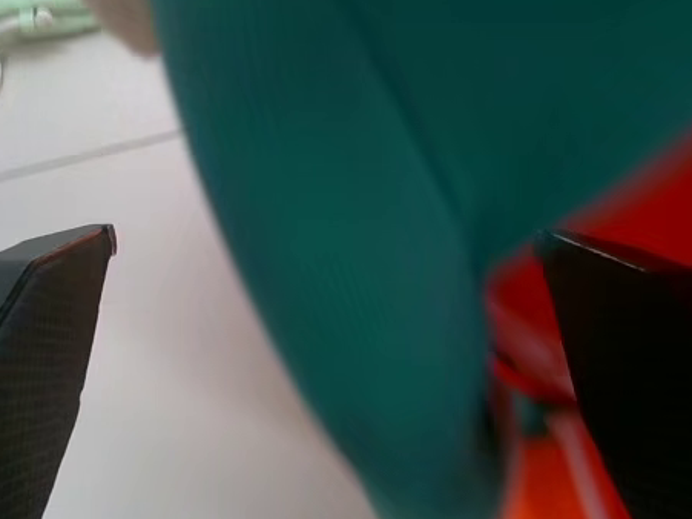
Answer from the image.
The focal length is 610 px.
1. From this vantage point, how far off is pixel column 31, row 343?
67 mm from the camera.
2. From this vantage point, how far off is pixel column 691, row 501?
71 mm from the camera.
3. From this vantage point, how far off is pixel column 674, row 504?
74 mm from the camera.
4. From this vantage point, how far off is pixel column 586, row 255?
89 mm from the camera.
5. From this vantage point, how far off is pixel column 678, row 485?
73 mm from the camera.
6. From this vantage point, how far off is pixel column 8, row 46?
397 mm from the camera.
